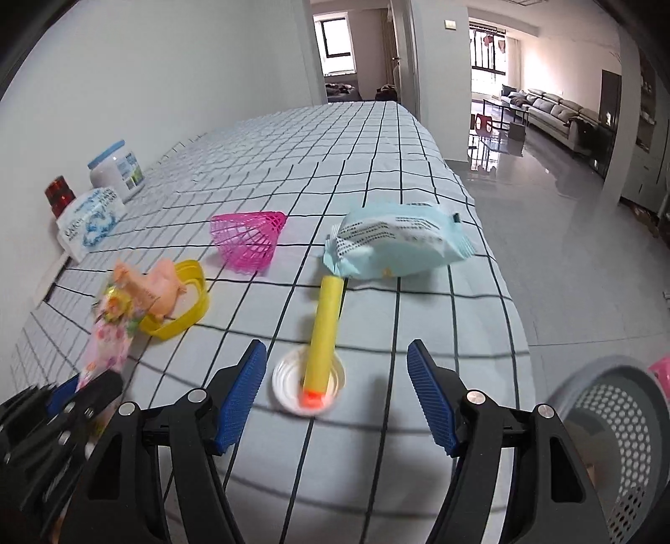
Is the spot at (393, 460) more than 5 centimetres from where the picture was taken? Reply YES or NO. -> YES.
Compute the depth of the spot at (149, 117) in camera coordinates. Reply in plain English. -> Approximately 57.7 centimetres.
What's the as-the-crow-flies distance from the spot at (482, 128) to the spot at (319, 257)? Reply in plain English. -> roughly 416.7 centimetres
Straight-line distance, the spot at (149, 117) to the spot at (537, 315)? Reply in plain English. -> approx 178.1 centimetres
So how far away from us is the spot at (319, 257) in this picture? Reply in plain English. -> About 21.2 centimetres from the camera.
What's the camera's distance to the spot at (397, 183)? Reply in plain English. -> Somewhere near 27.1 centimetres.
